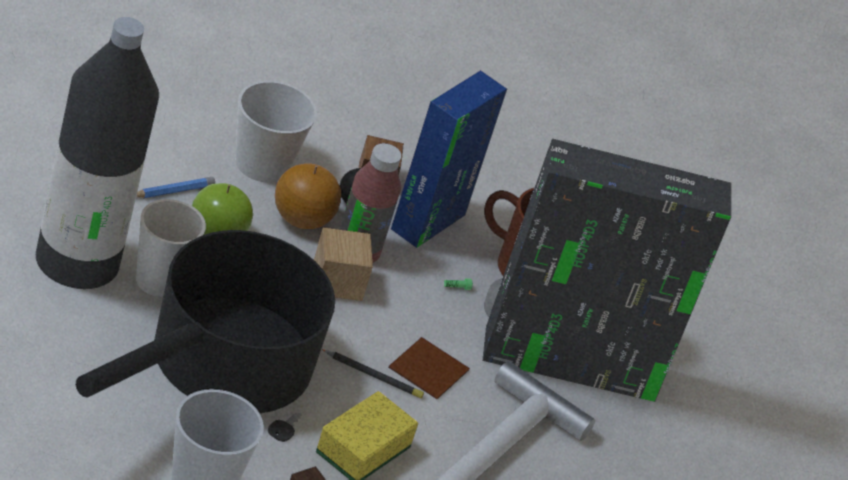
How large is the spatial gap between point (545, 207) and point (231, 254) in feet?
1.081

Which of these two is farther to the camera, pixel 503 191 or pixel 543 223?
pixel 503 191

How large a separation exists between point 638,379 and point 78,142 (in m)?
0.638

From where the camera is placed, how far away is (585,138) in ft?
11.149

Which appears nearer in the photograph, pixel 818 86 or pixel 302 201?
pixel 302 201

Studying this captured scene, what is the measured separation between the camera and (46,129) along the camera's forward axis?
3.185 metres

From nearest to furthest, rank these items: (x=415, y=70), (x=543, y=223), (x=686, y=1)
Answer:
(x=543, y=223) < (x=415, y=70) < (x=686, y=1)

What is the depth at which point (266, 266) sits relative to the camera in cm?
302.2

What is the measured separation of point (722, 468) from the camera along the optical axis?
304.6 centimetres

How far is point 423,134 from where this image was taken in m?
3.106

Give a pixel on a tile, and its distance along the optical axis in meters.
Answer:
(429, 368), 3.047 meters

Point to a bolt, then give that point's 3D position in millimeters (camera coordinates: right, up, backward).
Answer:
(459, 283), at (38, -46, -3146)

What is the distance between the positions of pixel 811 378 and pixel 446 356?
41.3 centimetres

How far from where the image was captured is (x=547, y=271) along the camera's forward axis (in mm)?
2991

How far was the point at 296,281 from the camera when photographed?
3014 mm

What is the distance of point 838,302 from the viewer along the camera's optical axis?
10.790 feet

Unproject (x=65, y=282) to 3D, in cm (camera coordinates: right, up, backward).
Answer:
(-36.6, -4.3, -301.0)

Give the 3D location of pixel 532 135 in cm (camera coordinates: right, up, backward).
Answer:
(12.4, 12.0, -337.9)

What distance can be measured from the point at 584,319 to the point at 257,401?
13.92 inches
